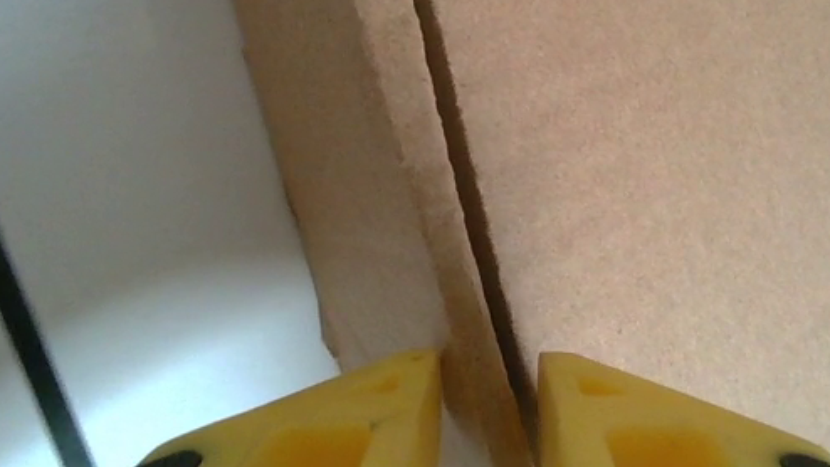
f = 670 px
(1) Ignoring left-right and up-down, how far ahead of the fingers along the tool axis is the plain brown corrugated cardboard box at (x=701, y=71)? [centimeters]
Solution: 5.3 centimeters
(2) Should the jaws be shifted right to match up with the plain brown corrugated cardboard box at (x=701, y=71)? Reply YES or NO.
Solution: YES
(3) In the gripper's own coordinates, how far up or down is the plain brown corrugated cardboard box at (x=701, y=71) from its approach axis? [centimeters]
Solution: 2.7 centimeters up
